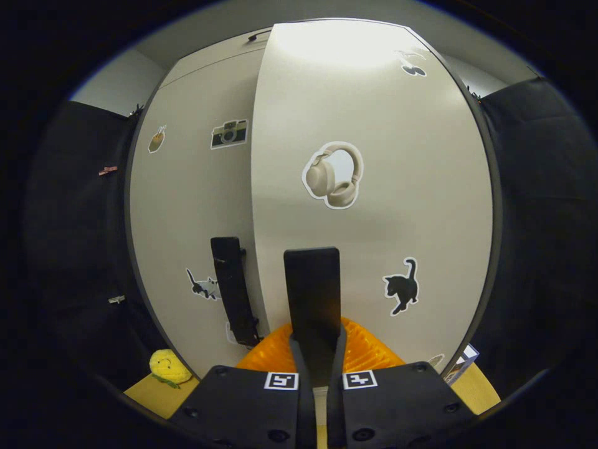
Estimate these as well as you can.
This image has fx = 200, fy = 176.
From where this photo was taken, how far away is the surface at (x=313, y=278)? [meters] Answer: The depth is 0.100 m.
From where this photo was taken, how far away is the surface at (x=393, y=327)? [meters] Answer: The depth is 0.138 m.
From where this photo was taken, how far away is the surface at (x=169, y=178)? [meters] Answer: The depth is 0.237 m.
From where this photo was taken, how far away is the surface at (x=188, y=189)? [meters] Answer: The depth is 0.233 m.
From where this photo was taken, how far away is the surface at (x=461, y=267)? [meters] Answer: The depth is 0.127 m.
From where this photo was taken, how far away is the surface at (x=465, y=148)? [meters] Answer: The depth is 0.113 m.
